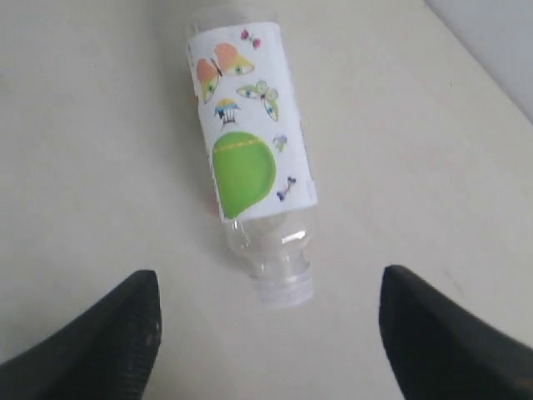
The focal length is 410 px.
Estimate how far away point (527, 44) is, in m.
0.29
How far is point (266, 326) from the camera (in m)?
0.30
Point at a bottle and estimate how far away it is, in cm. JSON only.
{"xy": [248, 112], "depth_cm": 24.1}
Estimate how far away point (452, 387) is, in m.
0.08
